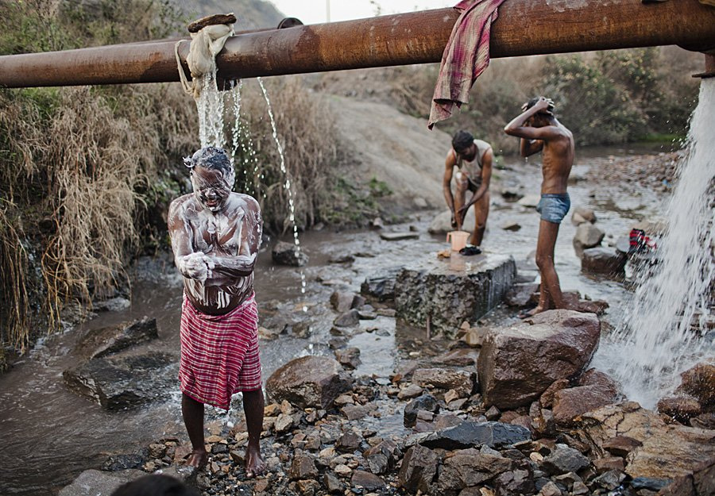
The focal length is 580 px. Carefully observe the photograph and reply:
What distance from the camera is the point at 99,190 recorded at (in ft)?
21.2

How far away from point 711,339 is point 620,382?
129cm

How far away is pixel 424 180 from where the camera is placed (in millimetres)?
13539

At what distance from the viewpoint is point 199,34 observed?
3754 millimetres

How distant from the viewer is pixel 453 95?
3.19m

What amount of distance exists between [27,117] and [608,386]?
6246 millimetres

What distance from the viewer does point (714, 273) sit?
5727 millimetres

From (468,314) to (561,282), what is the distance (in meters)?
1.99

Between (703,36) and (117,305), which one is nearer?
(703,36)

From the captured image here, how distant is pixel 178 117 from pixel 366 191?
4639mm

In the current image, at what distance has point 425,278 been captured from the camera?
6.12 metres

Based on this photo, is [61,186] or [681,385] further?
[61,186]

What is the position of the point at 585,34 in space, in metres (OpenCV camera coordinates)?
(1.16, -1.09, 2.95)

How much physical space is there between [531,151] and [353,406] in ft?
11.2

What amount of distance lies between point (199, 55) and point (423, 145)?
482 inches

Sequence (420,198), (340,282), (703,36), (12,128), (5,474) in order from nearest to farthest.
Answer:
(703,36)
(5,474)
(12,128)
(340,282)
(420,198)

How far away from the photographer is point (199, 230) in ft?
10.7

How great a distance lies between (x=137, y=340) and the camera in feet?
18.3

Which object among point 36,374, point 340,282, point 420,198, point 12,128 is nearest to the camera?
point 36,374

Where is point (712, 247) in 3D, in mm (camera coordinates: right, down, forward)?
(3401, -8, 5566)

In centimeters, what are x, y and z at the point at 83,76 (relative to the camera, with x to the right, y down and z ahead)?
(-204, -128, 433)

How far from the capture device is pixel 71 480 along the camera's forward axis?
3.51m
